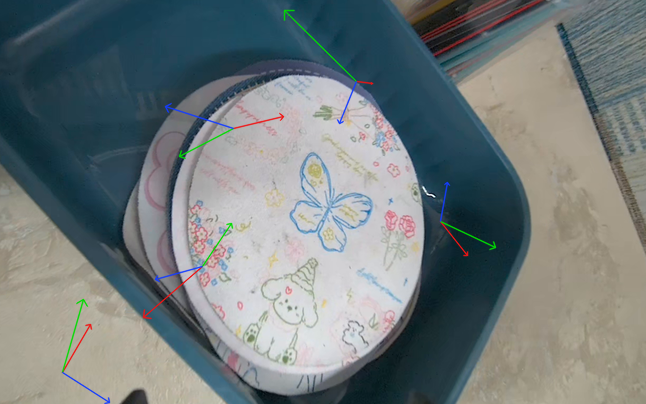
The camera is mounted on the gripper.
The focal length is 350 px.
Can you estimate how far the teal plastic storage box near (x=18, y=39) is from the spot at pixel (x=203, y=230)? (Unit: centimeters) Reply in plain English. distance from the spot at pixel (x=203, y=230) to the teal plastic storage box near (x=18, y=39) is roughly 16.2 cm
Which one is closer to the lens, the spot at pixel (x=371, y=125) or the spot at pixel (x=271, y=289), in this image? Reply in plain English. Weighing the spot at pixel (x=371, y=125) against the spot at pixel (x=271, y=289) for camera distance, the nearer is the spot at pixel (x=271, y=289).
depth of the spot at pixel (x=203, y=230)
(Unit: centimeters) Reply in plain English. The camera's distance to the spot at pixel (x=203, y=230) comes out to 19.1 cm.
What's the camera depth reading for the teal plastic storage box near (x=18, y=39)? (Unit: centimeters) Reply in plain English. The teal plastic storage box near (x=18, y=39) appears at a camera distance of 20.4 cm.
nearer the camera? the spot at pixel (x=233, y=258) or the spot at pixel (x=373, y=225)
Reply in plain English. Between the spot at pixel (x=233, y=258) and the spot at pixel (x=373, y=225), the one that comes first in depth is the spot at pixel (x=233, y=258).
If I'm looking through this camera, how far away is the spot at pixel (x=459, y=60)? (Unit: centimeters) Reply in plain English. Looking through the camera, the spot at pixel (x=459, y=60) is about 29.7 cm away.
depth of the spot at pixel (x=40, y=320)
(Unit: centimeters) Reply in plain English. Looking through the camera, the spot at pixel (x=40, y=320) is about 18.2 cm away.
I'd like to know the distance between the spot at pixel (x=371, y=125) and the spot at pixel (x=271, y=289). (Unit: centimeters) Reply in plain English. Measured in 3D, the distance from the spot at pixel (x=371, y=125) to the spot at pixel (x=271, y=289) is 13.1 cm.
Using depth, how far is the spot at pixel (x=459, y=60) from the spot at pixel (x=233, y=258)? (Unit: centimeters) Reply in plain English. The estimated distance from the spot at pixel (x=233, y=258) to the spot at pixel (x=459, y=60) is 23.3 cm.
